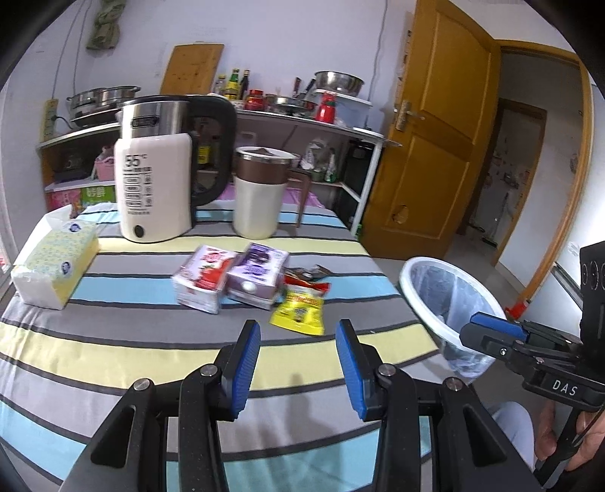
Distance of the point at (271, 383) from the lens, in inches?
7.0 inches.

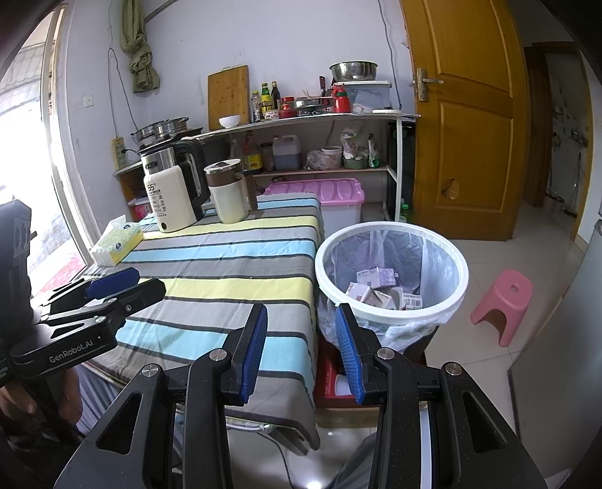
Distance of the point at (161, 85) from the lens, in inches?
47.9 inches.

